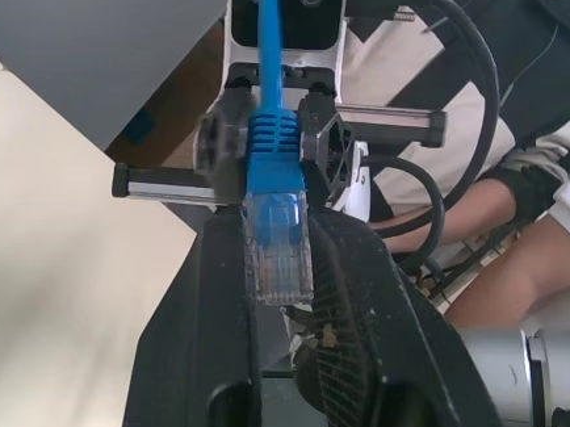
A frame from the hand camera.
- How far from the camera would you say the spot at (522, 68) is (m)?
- Approximately 0.822 m.
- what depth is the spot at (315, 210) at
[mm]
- Approximately 97 mm.
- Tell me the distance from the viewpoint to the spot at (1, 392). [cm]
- Approximately 29.8 cm.
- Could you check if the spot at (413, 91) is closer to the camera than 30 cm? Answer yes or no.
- No.
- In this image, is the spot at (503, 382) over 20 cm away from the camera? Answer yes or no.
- Yes.
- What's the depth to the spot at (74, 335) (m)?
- Approximately 0.374 m.
